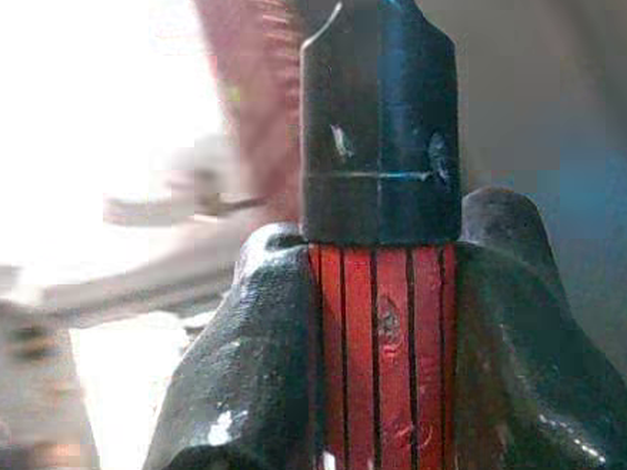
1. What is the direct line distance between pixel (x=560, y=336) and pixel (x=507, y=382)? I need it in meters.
Approximately 0.009 meters.
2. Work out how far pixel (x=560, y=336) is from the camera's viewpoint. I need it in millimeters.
Approximately 65 millimeters.
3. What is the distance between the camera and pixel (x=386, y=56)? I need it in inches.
Approximately 2.9 inches.
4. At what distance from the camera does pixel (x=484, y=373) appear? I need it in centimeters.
Approximately 6.8 centimeters.
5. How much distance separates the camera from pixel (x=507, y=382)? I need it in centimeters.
Approximately 6.1 centimeters.
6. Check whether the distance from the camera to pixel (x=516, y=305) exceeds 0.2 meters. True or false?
False.
